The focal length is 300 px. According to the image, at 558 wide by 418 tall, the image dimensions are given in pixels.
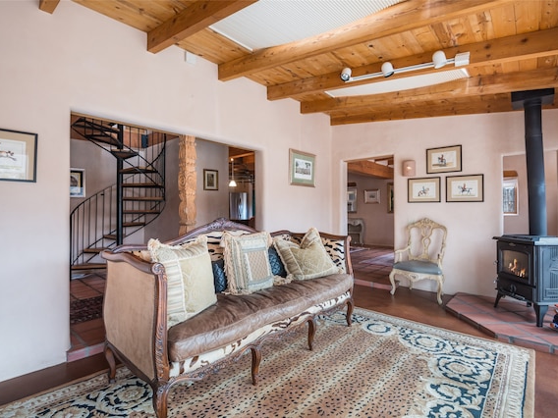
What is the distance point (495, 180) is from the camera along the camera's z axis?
3968mm

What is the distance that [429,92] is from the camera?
3637 mm

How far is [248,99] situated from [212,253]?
2070 millimetres

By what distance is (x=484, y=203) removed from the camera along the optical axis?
159 inches

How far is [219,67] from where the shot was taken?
131 inches

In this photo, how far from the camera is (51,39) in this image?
2203mm

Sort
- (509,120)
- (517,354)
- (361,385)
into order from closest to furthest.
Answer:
1. (361,385)
2. (517,354)
3. (509,120)

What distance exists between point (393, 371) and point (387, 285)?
2.47 metres

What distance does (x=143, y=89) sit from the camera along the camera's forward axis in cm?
270

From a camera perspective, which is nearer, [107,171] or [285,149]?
[285,149]

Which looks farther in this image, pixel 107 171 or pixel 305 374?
pixel 107 171

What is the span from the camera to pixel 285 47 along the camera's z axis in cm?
278

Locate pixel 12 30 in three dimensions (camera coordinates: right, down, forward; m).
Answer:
(-1.85, -1.24, 2.04)

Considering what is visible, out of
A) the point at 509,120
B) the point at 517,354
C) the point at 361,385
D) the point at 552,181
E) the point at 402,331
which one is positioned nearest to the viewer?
the point at 361,385

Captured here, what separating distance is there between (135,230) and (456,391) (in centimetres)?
569

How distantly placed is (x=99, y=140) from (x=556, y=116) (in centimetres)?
601

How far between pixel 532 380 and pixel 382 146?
3459 millimetres

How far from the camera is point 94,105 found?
7.91 feet

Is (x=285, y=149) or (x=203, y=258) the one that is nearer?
(x=203, y=258)

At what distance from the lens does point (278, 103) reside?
4.19m

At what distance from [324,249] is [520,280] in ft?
6.71

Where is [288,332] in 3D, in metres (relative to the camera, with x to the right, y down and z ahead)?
(0.07, 0.98, 2.37)

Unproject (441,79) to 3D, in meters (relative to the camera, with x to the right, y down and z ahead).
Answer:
(1.81, -1.44, 3.37)
